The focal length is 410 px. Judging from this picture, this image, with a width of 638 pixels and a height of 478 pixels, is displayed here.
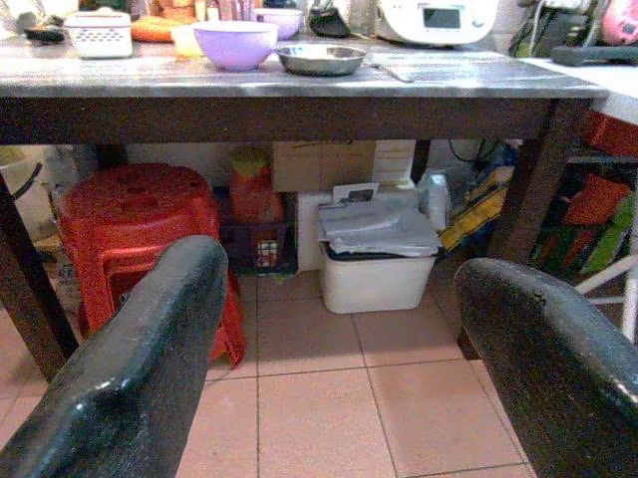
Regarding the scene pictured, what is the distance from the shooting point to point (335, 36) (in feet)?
3.590

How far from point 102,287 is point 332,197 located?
2.183ft

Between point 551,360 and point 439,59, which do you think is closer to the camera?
point 551,360

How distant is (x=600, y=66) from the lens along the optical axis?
88.4 cm

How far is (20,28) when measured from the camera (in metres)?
1.050

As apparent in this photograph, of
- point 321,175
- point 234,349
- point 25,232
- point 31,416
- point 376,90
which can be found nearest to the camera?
point 31,416

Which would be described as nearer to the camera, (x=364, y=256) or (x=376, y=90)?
(x=376, y=90)

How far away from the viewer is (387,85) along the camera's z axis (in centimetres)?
63.4

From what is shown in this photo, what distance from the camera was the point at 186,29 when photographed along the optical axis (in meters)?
0.753

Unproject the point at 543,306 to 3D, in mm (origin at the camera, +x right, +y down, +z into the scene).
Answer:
(41, 12, 75)

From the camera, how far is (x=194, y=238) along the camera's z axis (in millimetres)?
98

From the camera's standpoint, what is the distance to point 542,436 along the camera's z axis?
0.073m

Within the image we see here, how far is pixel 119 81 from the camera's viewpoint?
59.3 cm

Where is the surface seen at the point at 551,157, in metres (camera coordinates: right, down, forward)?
(0.427, -0.154, 0.752)

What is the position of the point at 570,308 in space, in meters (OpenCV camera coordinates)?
(0.044, 0.012, 0.072)

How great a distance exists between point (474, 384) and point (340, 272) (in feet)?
1.474

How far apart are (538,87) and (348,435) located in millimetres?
791

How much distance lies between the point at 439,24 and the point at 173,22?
628 millimetres

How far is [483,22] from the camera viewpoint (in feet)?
3.141

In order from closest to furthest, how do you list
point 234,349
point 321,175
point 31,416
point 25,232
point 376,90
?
point 31,416 → point 376,90 → point 25,232 → point 234,349 → point 321,175

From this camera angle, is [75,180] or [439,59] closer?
[439,59]

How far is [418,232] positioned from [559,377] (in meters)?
1.104

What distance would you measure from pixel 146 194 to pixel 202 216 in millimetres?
127
